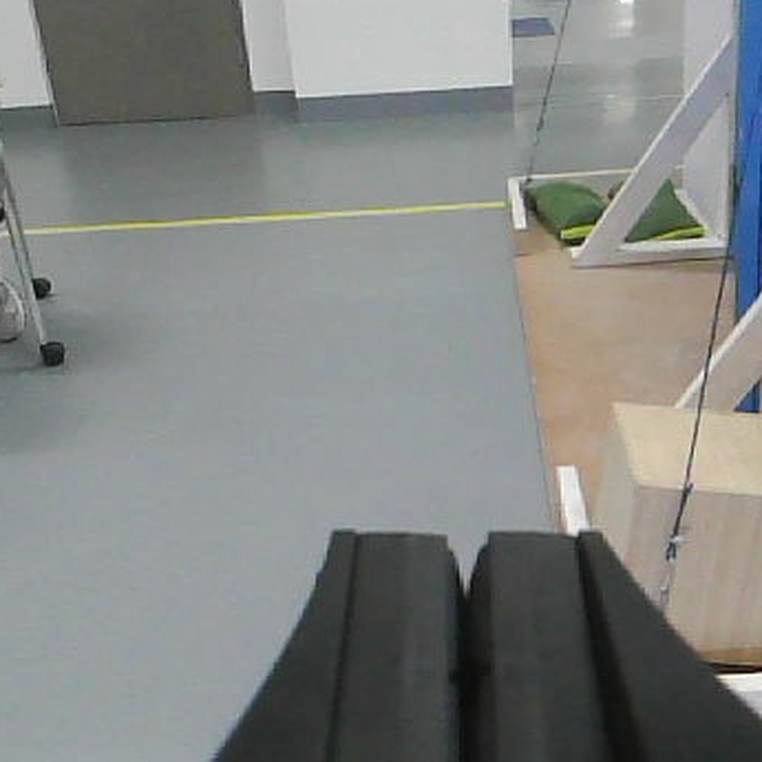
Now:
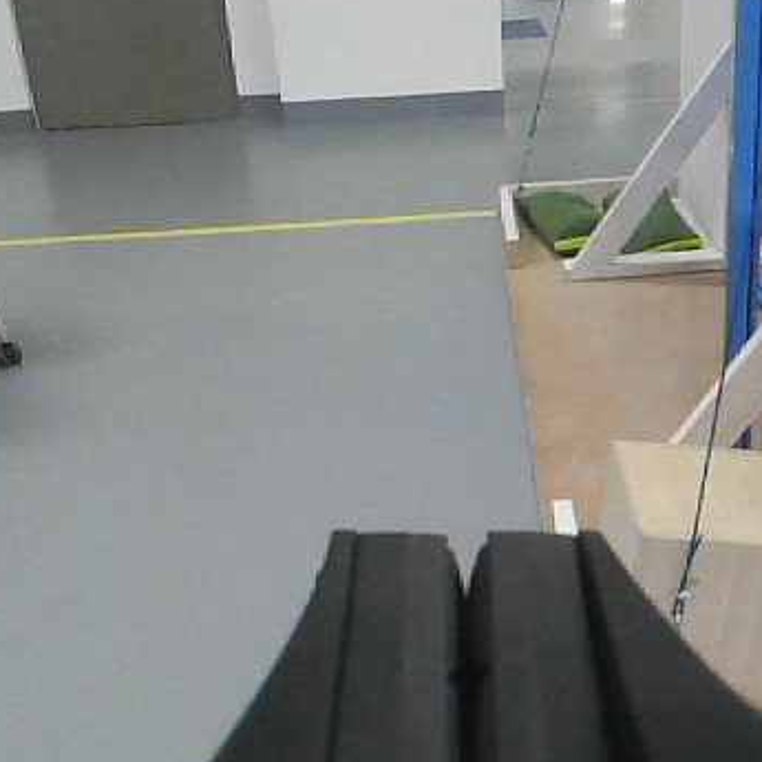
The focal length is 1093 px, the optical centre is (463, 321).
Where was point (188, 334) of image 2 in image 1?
[209, 318]
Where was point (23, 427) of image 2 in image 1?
[53, 404]
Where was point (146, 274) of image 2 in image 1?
[167, 263]
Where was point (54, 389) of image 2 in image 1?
[81, 370]
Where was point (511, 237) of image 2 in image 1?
[519, 226]
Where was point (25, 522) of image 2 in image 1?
[58, 490]
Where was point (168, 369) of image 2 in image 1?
[191, 351]
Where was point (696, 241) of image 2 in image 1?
[699, 230]
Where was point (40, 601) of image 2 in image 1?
[76, 561]
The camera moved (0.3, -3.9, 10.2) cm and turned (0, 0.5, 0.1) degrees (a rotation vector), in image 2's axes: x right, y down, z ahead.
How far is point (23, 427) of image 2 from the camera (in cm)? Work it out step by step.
Same point in image 1: (53, 404)
Lens distortion: small
Corrected for the turn = (53, 404) rotated by (0, -0.5, -0.1) degrees = (42, 405)
Parallax in y = 405 − 427 = -22 px
Pixels from centre = 405 − 321 = 84 px
Depth = (focal length × move down − pixels from centre × move ahead) / parallax = (1093 × (-3.9) − 84 × 10.2) / (-22) = (-4262.7 − 856.8) / (-22) = -5119.5 / (-22) = 232.7 cm
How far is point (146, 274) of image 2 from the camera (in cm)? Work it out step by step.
Same point in image 1: (167, 263)
Lens distortion: small
Corrected for the turn = (167, 263) rotated by (0, -0.5, -0.1) degrees = (157, 263)
Parallax in x = 157 − 146 = 11 px
Pixels from centre = 157 − 463 = -306 px
Depth = (focal length × move right − pixels from centre × move ahead) / parallax = (1093 × 0.3 − (-306) × 10.2) / 11 = (327.9 − (-3121.2)) / 11 = 3449.1 / 11 = 313.6 cm
